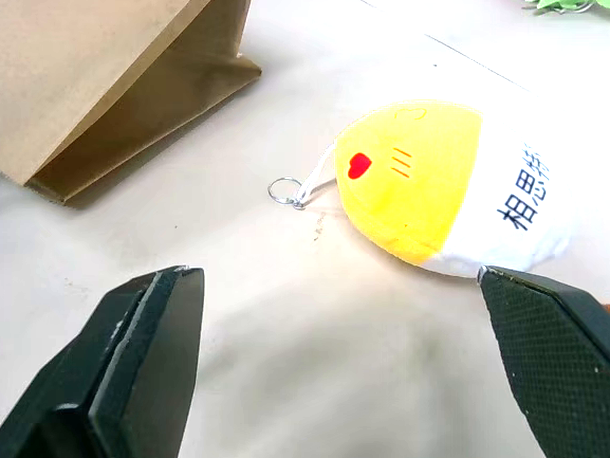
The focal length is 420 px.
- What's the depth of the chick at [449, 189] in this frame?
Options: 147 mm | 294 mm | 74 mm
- 147 mm
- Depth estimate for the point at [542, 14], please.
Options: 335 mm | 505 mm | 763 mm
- 335 mm
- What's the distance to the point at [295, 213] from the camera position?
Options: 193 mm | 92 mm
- 193 mm
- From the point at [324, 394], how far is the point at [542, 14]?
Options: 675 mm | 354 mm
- 354 mm
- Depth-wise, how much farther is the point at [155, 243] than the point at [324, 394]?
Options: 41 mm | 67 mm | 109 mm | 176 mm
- 41 mm
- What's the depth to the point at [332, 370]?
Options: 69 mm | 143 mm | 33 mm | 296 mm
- 143 mm
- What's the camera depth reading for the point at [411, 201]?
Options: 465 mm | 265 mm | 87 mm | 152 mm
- 152 mm
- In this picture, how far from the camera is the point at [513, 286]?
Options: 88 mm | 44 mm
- 88 mm
